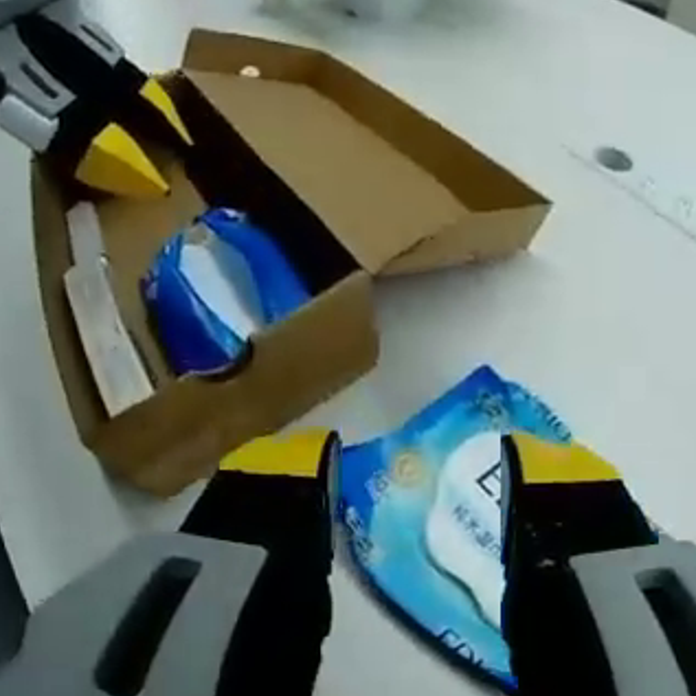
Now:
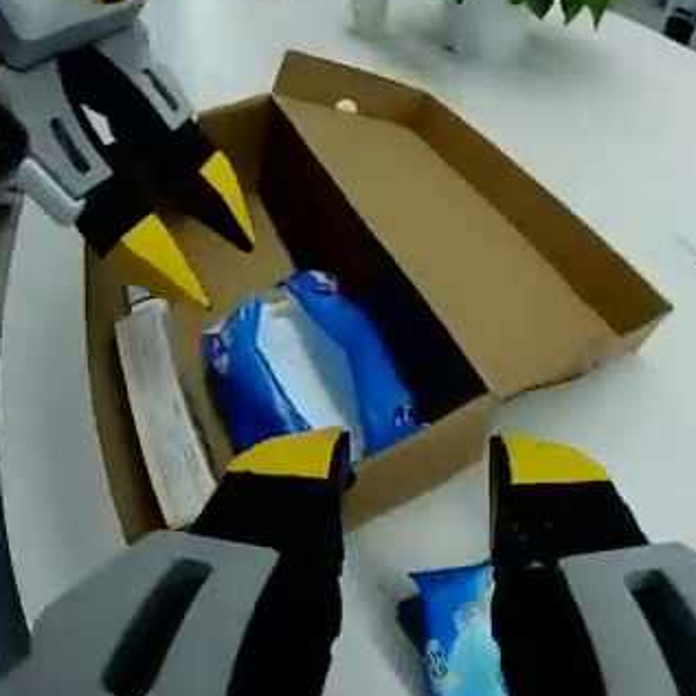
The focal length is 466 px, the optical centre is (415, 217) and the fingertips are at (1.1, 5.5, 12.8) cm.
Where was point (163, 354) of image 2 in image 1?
[105, 292]
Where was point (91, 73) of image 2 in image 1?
[42, 31]
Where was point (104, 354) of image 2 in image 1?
[56, 301]
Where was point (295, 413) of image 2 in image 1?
[212, 316]
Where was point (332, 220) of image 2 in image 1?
[237, 164]
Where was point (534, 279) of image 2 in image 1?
[417, 190]
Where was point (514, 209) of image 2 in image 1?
[400, 137]
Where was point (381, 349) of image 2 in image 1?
[284, 260]
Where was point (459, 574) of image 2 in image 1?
[368, 443]
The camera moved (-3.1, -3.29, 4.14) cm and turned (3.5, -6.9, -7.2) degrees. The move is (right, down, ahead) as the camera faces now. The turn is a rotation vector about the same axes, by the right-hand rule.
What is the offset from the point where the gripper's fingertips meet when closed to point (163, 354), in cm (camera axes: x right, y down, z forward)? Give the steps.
In image 1: (105, 292)
Lens distortion: too large to triangulate
Depth by eye ≈ 19.5 cm
Right of the camera ≈ -12.2 cm
Down from the camera ≈ 6.7 cm
From the fingertips = (right, down, depth) - fingertips = (-12.2, 6.7, 19.5) - (1.1, 5.5, 12.8) = (-13.3, 1.2, 6.7) cm
If I closed now, would that point be between the fingertips? no
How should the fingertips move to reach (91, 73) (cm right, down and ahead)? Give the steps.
In image 1: (42, 31)
Lens distortion: too large to triangulate
Depth by eye ≈ 16.5 cm
Right of the camera ≈ -14.7 cm
Down from the camera ≈ -6.5 cm
From the fingertips = (right, down, depth) - fingertips = (-14.7, -6.5, 16.5) - (1.1, 5.5, 12.8) = (-15.8, -12.0, 3.7) cm
If I closed now, would that point be between the fingertips? no
